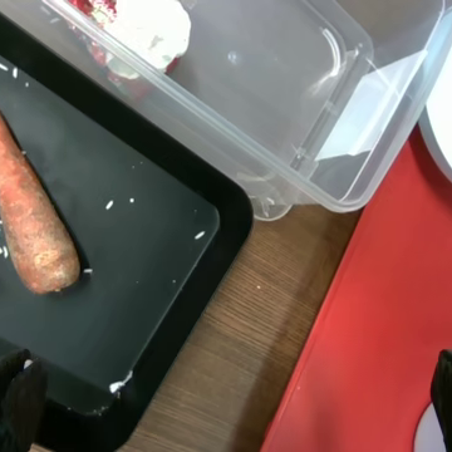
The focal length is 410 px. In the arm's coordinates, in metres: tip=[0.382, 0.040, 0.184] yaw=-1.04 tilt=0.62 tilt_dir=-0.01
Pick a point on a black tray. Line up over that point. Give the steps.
Black tray: at (151, 265)
Where the gripper would land: (137, 293)
Offset right in the picture ≈ 0.009 m
Offset up in the picture ≈ 0.018 m
Picture right, in the arm's axes = (cos(yaw), sin(yaw)) = (cos(-1.04), sin(-1.04)) = (0.506, -0.862)
Picture up, in the arm's axes = (-sin(yaw), cos(yaw)) = (0.862, 0.506)
Move = offset right · picture right + offset up · picture up = 0.009 · (0.506, -0.862) + 0.018 · (0.862, 0.506) = (0.020, 0.001) m
Target = tip + move = (0.382, 0.040) + (0.020, 0.001) = (0.402, 0.041) m
Length of the move = √(0.020² + 0.001²) = 0.02002 m
Lined up before moving (within 0.02 m)? 0.02002 ≥ 0.02, so no
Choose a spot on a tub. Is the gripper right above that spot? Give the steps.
Tub: at (338, 114)
Where the gripper would land: (137, 293)
Offset right in the picture ≈ 0.148 m
Offset up in the picture ≈ 0.135 m
Picture right, in the arm's axes = (cos(yaw), sin(yaw)) = (cos(-1.04), sin(-1.04)) = (0.506, -0.862)
Picture up, in the arm's axes = (-sin(yaw), cos(yaw)) = (0.862, 0.506)
Move = offset right · picture right + offset up · picture up = 0.148 · (0.506, -0.862) + 0.135 · (0.862, 0.506) = (0.191, -0.059) m
Target = tip + move = (0.382, 0.040) + (0.191, -0.059) = (0.573, -0.019) m
Length of the move = √(0.191² + (-0.059)²) = 0.200 m
Lined up (within 0.02 m)? 0.200 ≥ 0.02, so no
